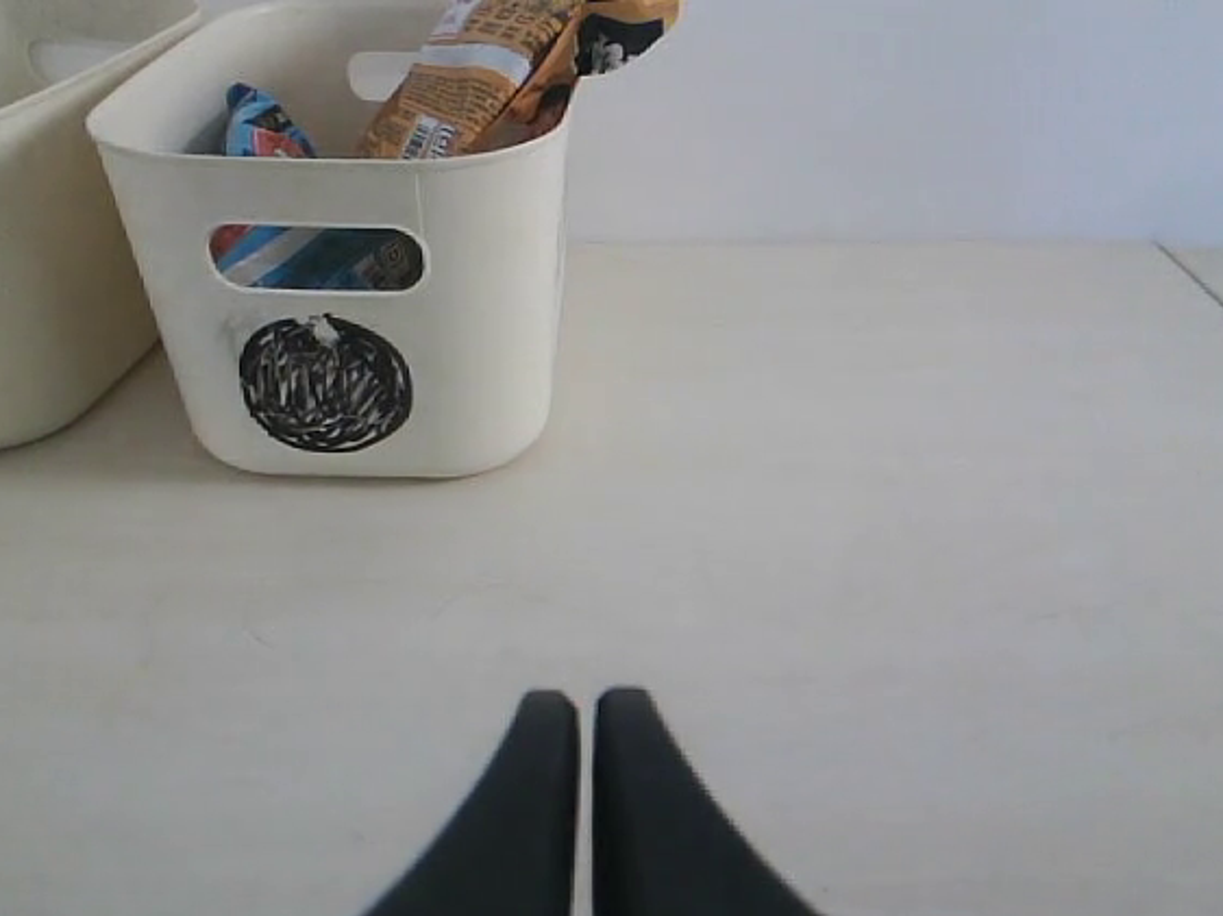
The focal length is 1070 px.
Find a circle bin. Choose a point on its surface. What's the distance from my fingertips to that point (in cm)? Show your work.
Where the fingertips would meet: pixel (597, 760), depth ≈ 12.0 cm
Circle bin: pixel (418, 381), depth ≈ 42.5 cm
Ahead = object depth - fingertip depth = 42.5 - 12.0 = 30.5 cm
Right of the fingertips ≈ -7.2 cm
Down from the fingertips ≈ -6.9 cm
Distance = √(ahead² + right² + down²) = √(30.5² + (-7.2)² + (-6.9)²) = 32.1 cm
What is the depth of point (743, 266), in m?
0.644
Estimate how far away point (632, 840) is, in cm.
8.4
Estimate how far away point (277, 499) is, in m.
0.451
